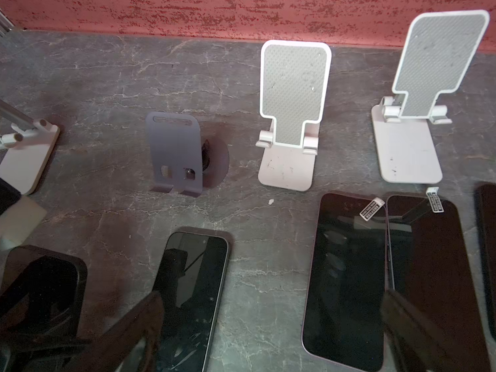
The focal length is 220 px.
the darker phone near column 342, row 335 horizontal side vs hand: right
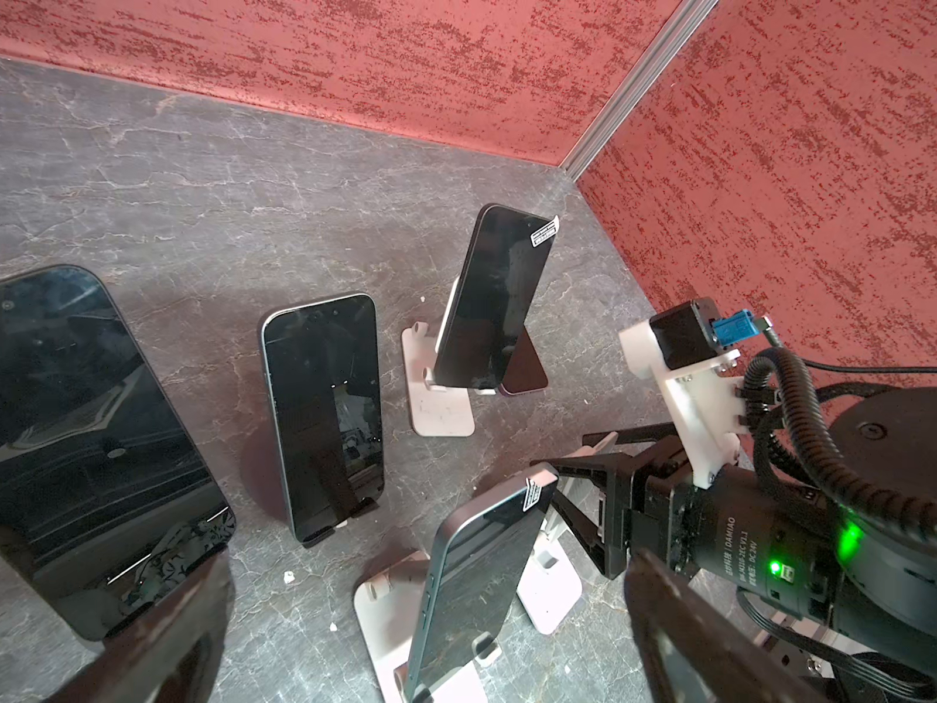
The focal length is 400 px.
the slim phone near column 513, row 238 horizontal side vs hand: right
